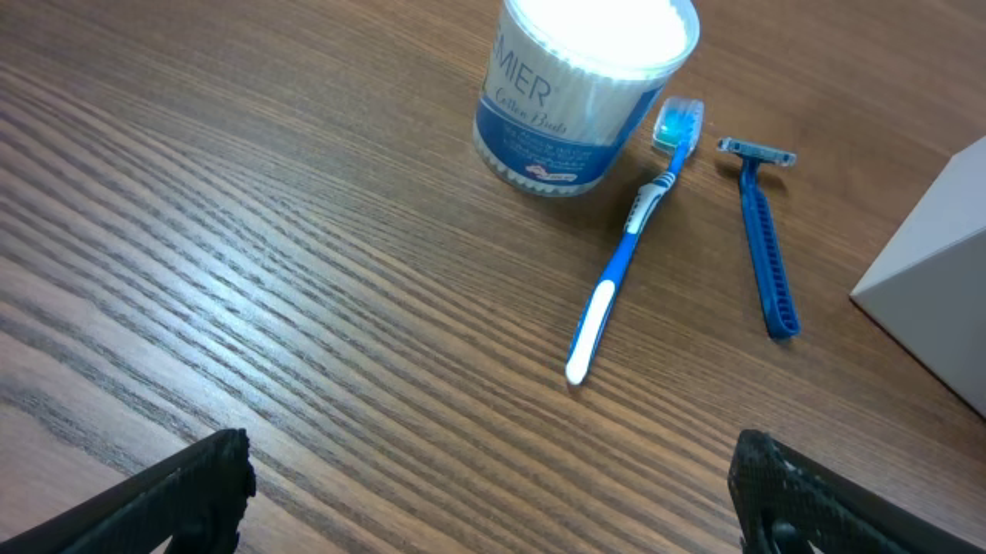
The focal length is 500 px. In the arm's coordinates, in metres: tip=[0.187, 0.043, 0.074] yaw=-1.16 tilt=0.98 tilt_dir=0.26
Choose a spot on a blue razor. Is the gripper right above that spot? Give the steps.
Blue razor: at (758, 154)
Spot straight below the gripper: (433, 498)
Error right in the image ~ 0.165 m
Error up in the image ~ 0.175 m
Image right, in the arm's axes = (cos(yaw), sin(yaw)) = (cos(-1.16), sin(-1.16)) = (0.399, -0.917)
Image up, in the arm's axes = (-sin(yaw), cos(yaw)) = (0.917, 0.399)
Move = error right * image right + error up * image up = 0.165 * (0.399, -0.917) + 0.175 * (0.917, 0.399) = (0.226, -0.081) m
Goal = tip + move = (0.187, 0.043) + (0.226, -0.081) = (0.413, -0.038) m
Length of the move = sqrt(0.226**2 + (-0.081)**2) = 0.240 m
Lined up (within 0.02 m)? 0.240 >= 0.02, so no
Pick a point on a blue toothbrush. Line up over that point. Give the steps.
Blue toothbrush: at (680, 117)
Spot straight below the gripper: (433, 498)
Error right in the image ~ 0.124 m
Error up in the image ~ 0.200 m
Image right, in the arm's axes = (cos(yaw), sin(yaw)) = (cos(-1.16), sin(-1.16)) = (0.399, -0.917)
Image up, in the arm's axes = (-sin(yaw), cos(yaw)) = (0.917, 0.399)
Move = error right * image right + error up * image up = 0.124 * (0.399, -0.917) + 0.200 * (0.917, 0.399) = (0.233, -0.034) m
Goal = tip + move = (0.187, 0.043) + (0.233, -0.034) = (0.420, 0.009) m
Length of the move = sqrt(0.233**2 + (-0.034)**2) = 0.235 m
Lined up already (within 0.02 m)? 0.235 >= 0.02, so no
